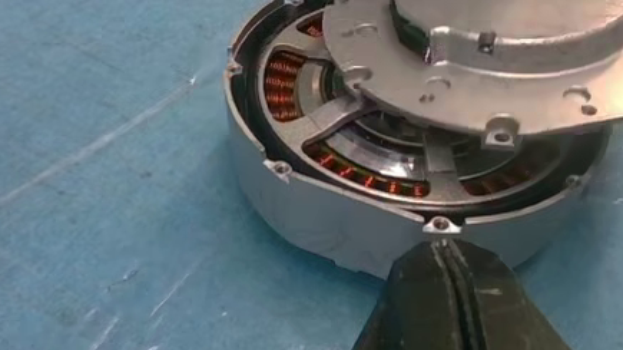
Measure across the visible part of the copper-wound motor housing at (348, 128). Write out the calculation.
Physical size ~ 8.5 cm
Edge pixels: (231, 60), (546, 242)
Size in the image = sqrt((546 - 231)**2 + (242 - 60)**2) = 364 px
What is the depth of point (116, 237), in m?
0.135
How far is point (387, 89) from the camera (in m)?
0.113
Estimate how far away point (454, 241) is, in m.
0.096
